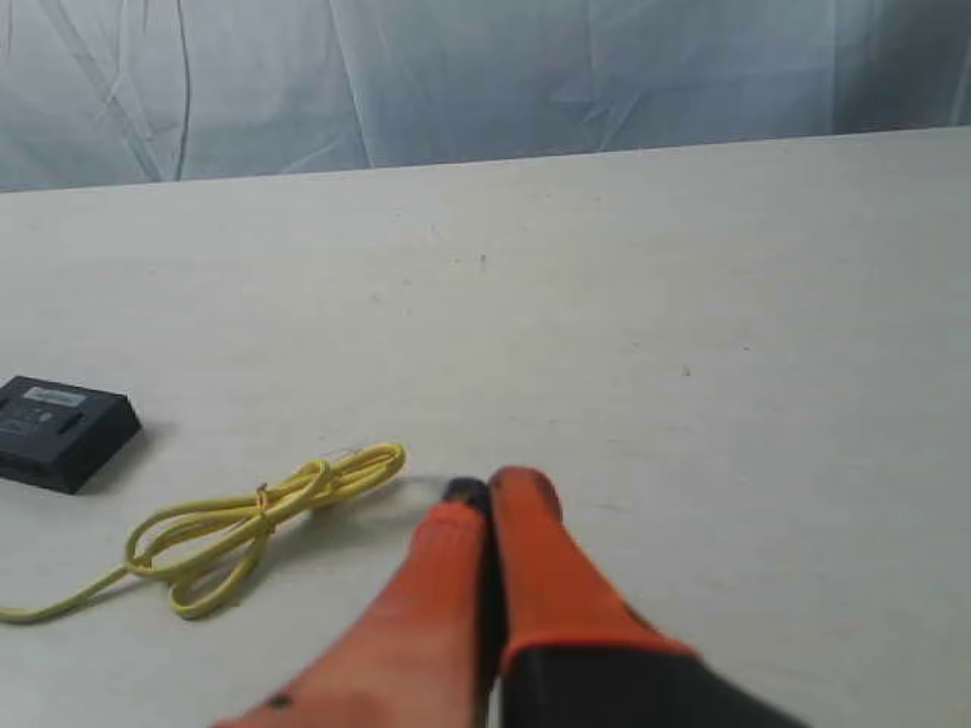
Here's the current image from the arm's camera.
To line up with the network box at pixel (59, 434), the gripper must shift left.
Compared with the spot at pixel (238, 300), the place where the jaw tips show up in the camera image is lower.
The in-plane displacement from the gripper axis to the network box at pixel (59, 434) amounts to 0.217 metres to the left and 0.111 metres down.
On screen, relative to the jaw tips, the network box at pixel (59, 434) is higher.
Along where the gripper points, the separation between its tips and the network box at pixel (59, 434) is 0.247 metres.
